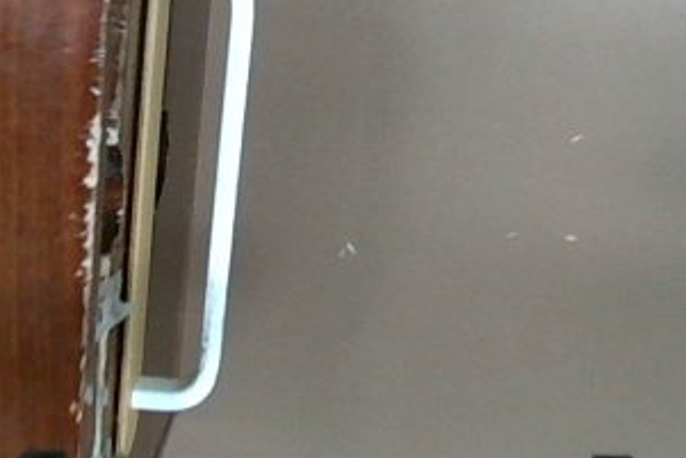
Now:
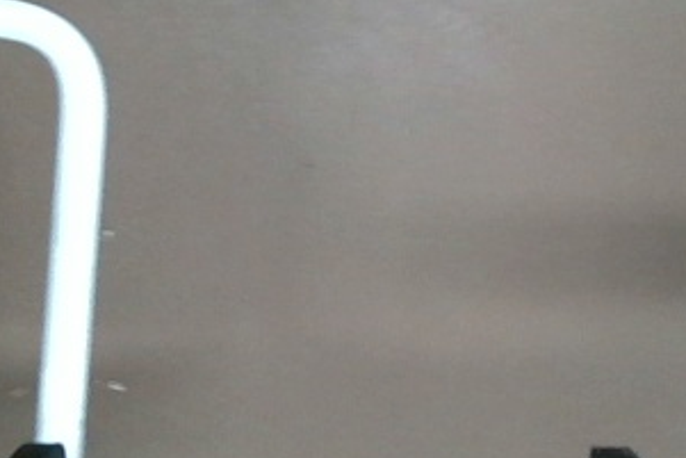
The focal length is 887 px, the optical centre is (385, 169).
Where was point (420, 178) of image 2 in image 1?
out of view
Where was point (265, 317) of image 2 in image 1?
[672, 198]
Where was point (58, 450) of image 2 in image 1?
on the gripper
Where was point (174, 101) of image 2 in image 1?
[630, 47]
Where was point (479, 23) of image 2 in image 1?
out of view
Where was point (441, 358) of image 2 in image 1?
out of view
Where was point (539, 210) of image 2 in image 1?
out of view
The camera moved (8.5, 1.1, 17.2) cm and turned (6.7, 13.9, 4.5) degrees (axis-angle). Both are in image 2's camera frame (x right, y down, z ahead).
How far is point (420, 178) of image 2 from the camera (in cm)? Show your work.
Match in image 1: out of view, so can't triangulate
Estimated depth ≈ 34.4 cm
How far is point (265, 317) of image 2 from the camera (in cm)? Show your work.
Match in image 1: (672, 198)
Lens distortion: small
Corrected for the turn = (672, 198) rotated by (-6.7, -13.9, -4.5) degrees = (454, 286)
Parallax in x = 454 − 265 = 189 px
Pixels from centre = 454 − 385 = 69 px
Depth = (focal length × move right − pixels from centre × move ahead) / parallax = (887 × 8.5 − 69 × 17.2) / 189 = (7539.5 − 1186.8) / 189 = 6352.7 / 189 = 33.6 cm
